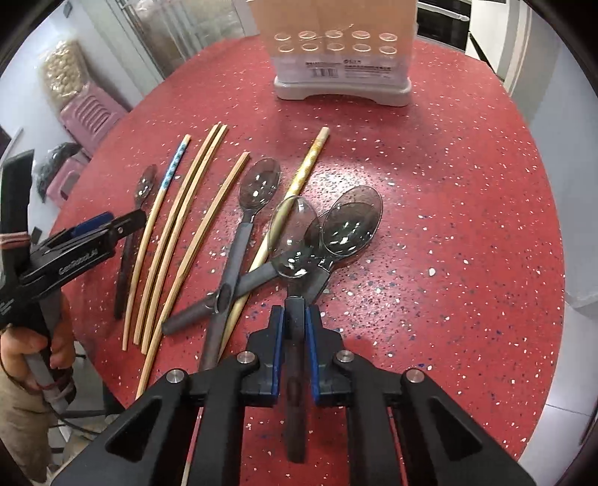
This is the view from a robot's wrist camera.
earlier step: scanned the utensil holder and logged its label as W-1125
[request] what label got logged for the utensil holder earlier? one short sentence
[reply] the utensil holder was logged as W-1125.
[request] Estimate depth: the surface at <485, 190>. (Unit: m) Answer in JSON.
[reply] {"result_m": 0.138}
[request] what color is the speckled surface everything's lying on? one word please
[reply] red
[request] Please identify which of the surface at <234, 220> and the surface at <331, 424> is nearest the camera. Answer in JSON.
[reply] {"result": "surface at <331, 424>"}
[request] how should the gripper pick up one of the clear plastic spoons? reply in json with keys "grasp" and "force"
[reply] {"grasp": "close the jaws around the handle, not the bowl", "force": "gentle"}
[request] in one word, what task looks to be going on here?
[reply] sorting
